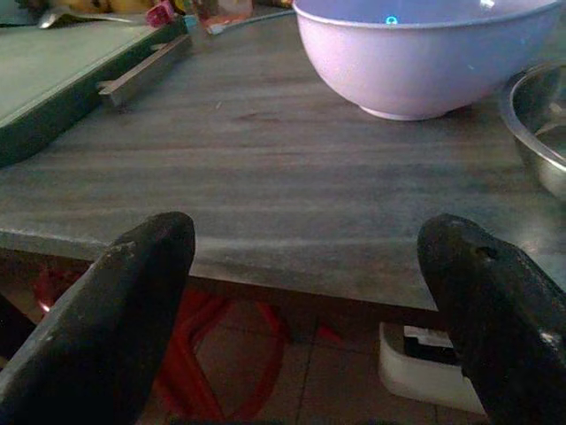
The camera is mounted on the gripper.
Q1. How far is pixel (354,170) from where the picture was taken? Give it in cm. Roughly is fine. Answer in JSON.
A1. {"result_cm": 17}

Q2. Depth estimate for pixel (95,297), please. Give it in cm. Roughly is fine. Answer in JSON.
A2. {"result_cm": 6}

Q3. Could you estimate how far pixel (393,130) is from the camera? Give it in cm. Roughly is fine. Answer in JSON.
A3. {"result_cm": 19}

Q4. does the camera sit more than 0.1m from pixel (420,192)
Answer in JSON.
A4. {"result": true}

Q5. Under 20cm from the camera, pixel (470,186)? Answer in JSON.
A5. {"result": true}

